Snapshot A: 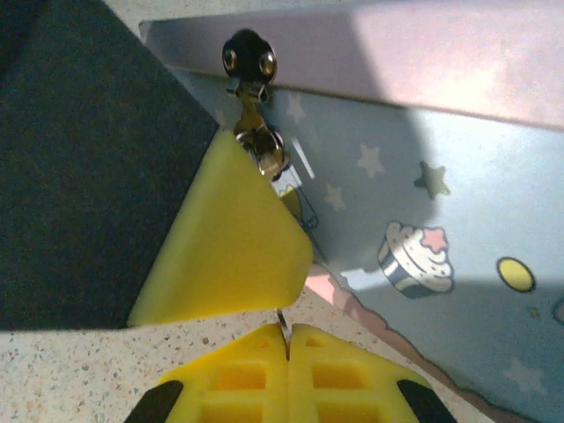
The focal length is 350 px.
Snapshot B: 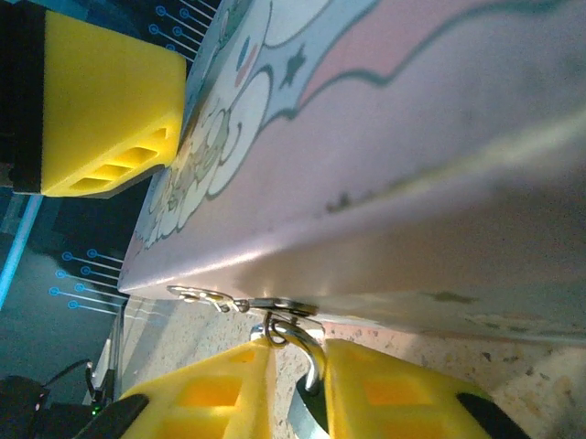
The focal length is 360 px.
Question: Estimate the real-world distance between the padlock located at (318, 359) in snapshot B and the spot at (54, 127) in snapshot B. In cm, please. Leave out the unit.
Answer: 10.3

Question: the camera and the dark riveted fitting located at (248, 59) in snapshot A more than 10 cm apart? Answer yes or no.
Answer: No.

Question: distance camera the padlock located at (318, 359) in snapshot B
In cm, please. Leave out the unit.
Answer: 8.5

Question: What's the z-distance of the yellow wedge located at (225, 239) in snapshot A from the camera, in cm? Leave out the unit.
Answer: 6.0

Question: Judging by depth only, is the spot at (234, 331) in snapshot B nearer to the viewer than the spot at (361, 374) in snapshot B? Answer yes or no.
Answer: No.

